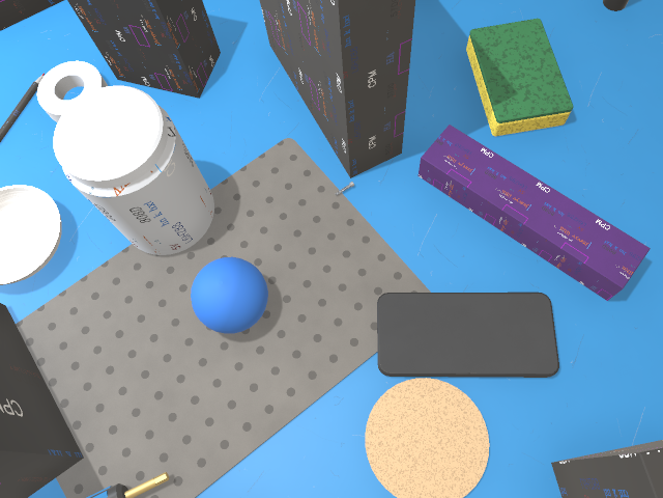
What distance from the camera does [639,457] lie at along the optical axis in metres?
0.308

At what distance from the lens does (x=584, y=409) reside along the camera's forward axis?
47.3 centimetres

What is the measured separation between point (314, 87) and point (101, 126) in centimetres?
19.2

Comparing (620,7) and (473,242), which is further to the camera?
(620,7)

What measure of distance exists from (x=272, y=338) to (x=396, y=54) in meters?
0.256

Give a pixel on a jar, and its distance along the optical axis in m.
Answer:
(135, 168), 0.415 m

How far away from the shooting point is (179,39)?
0.542 meters

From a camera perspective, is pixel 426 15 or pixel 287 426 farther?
pixel 426 15

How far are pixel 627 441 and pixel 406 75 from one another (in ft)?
1.114

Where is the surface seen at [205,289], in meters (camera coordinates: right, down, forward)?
(-0.101, 0.033, 0.464)

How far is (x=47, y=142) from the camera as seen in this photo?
605 mm

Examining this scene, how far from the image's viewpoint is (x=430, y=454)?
46.4 cm

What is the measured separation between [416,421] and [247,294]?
17.3 centimetres

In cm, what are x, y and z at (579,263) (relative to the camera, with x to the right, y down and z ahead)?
(20.8, 1.2, 48.6)

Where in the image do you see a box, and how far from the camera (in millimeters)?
(532, 213), 501 millimeters

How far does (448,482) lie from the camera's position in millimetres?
455

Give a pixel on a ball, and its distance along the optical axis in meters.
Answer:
(229,295), 0.460 meters

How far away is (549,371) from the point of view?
475mm

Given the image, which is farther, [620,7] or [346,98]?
[620,7]

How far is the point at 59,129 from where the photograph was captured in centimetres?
43.0
